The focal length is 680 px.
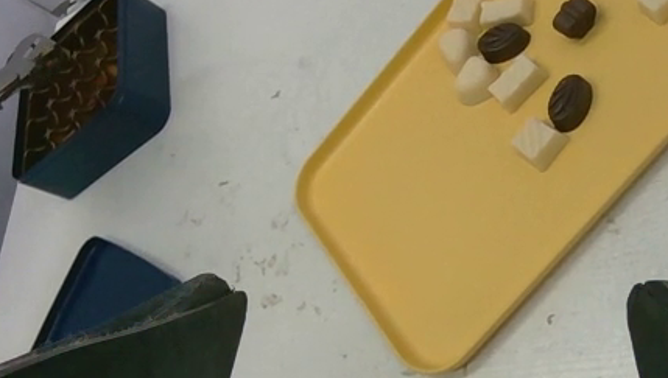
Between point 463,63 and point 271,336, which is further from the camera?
point 271,336

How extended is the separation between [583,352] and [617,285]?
4.2 centimetres

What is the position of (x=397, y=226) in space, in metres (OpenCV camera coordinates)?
(0.046, 0.026, 0.474)

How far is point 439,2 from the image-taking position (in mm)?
509

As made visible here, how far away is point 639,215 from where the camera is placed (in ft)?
1.179

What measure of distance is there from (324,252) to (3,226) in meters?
0.593

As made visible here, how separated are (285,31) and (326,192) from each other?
0.636ft

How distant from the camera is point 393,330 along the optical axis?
1.455 ft

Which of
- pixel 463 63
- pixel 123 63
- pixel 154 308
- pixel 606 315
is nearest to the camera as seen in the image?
pixel 154 308

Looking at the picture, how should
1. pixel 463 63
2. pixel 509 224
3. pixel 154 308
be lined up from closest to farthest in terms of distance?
pixel 154 308
pixel 509 224
pixel 463 63

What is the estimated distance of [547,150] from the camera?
0.401 m

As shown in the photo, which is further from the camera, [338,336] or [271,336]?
[271,336]

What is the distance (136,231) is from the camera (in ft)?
2.286

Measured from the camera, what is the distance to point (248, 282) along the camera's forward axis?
1.841ft

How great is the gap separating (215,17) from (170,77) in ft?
0.263

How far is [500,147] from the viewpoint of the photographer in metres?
0.438

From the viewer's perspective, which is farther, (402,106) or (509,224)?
(402,106)

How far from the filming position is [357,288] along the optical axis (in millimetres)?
471

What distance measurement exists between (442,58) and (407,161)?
8.0cm

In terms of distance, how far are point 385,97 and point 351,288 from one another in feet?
0.505

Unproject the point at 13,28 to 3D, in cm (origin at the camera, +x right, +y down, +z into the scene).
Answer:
(-43.6, -22.1, 101.8)

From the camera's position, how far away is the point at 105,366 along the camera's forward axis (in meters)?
0.098

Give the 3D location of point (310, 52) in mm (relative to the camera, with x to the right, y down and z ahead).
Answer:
(-18, -121, 614)
